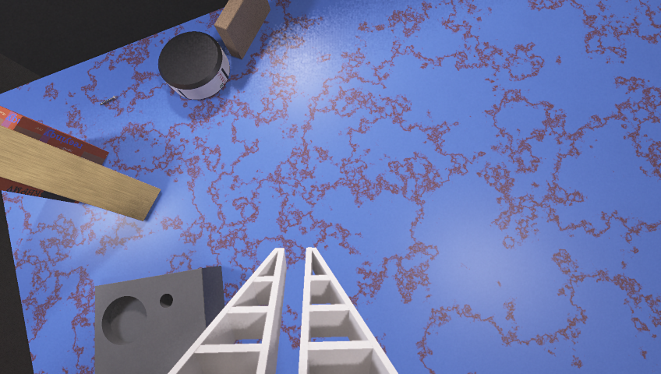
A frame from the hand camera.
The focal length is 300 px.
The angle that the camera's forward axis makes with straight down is 12 deg.
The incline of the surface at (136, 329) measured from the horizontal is 0 deg.
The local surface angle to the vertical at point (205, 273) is 2 deg.
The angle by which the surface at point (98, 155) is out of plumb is 0 deg.
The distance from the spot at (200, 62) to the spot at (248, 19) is 86 mm.
